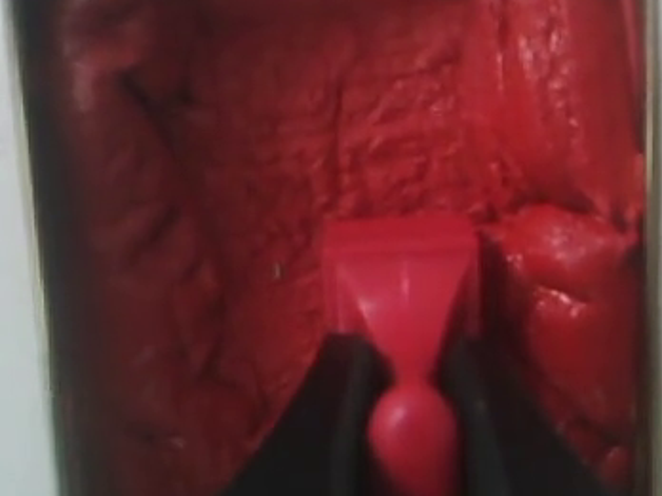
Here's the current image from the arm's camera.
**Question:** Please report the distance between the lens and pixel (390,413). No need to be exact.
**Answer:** The camera is separated from pixel (390,413) by 0.10 m.

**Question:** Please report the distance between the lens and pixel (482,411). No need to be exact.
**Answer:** The camera is separated from pixel (482,411) by 0.09 m.

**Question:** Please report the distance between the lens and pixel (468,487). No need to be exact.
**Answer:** The camera is separated from pixel (468,487) by 0.09 m.

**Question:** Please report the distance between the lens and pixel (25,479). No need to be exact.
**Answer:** The camera is separated from pixel (25,479) by 0.17 m.

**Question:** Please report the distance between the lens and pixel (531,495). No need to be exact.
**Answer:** The camera is separated from pixel (531,495) by 0.08 m.

